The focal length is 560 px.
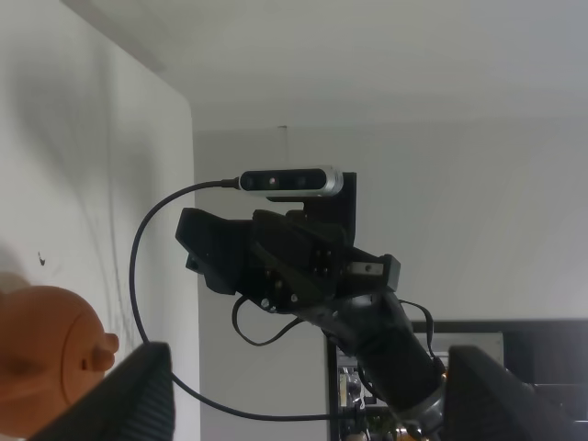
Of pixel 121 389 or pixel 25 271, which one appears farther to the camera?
pixel 25 271

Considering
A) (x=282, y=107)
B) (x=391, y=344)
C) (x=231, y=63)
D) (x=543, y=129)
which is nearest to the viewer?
(x=391, y=344)

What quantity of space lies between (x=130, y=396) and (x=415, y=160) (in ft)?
2.854

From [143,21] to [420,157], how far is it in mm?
516

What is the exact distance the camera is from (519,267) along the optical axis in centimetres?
92.7

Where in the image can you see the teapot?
(41,344)

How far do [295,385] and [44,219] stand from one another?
60.3 centimetres

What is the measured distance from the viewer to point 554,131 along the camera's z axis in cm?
90.6

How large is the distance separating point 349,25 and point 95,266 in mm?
345

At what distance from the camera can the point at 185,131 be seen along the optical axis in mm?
790

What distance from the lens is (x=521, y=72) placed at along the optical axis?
0.711 m

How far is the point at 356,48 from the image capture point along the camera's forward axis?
0.631m

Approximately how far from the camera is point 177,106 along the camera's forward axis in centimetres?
76.1

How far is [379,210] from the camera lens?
0.934 m

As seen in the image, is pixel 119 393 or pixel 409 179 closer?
pixel 119 393

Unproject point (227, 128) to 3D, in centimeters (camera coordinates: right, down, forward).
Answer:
(-12.1, -16.2, 93.9)

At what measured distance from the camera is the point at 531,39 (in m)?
0.618

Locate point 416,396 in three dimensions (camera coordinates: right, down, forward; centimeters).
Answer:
(8.0, 11.7, 38.1)
